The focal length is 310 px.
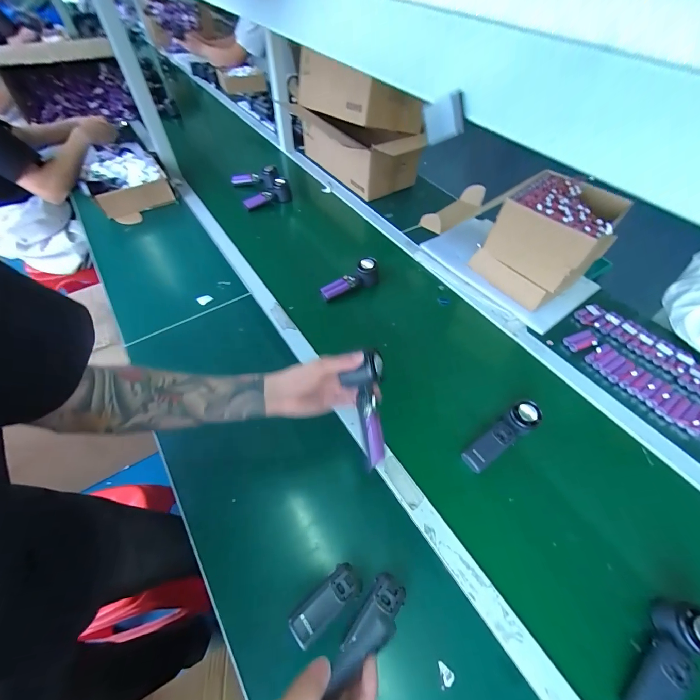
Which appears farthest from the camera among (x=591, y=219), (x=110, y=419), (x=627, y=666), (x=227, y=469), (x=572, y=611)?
(x=227, y=469)

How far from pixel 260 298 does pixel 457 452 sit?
0.685 metres

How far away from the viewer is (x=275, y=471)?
2.972 ft

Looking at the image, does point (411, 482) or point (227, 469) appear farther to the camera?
point (227, 469)

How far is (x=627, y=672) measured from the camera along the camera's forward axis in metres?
0.420

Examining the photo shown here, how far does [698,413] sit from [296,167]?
55.03 inches

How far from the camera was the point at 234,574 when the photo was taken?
0.785 m

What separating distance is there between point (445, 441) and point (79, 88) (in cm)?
194.6

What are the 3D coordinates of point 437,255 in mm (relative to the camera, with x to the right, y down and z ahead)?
(244, -261, 875)

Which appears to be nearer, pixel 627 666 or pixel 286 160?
pixel 627 666

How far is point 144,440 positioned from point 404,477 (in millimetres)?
958

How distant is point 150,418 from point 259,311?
1.302 ft

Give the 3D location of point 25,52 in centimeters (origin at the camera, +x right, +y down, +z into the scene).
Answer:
(-131.5, -120.2, 127.4)

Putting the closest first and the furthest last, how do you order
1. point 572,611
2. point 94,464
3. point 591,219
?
point 572,611 < point 591,219 < point 94,464

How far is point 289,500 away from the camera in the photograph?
34.89 inches

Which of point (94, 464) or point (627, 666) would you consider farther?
point (94, 464)

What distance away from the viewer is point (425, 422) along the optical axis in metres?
0.935

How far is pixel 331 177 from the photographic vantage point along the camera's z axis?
112.7 centimetres

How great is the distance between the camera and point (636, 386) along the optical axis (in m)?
0.640

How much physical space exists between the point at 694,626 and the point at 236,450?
2.977 ft

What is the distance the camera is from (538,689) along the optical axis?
1.312 feet

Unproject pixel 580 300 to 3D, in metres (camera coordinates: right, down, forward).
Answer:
(0.574, -0.123, 0.784)

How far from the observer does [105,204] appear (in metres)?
0.922
